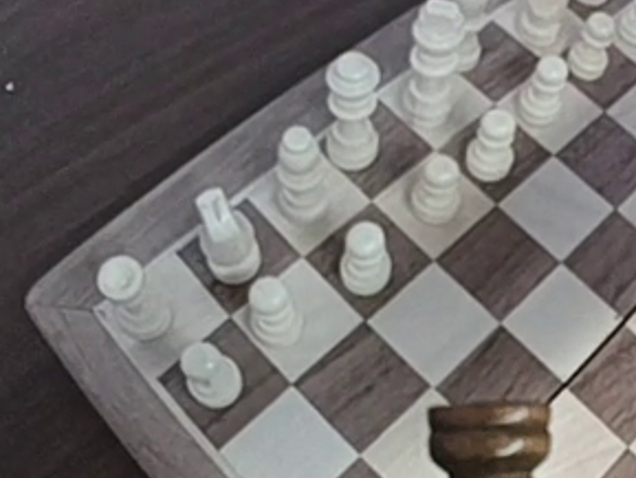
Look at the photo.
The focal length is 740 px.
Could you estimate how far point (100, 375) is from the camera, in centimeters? roughly 22.9 cm
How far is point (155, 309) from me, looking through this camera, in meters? roughly 0.226 m
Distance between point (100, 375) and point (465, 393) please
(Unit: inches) roughly 4.5 in
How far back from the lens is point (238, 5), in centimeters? roughly 32.3 cm
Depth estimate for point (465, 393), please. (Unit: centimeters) roughly 22.0 cm
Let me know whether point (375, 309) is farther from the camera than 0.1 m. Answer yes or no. yes
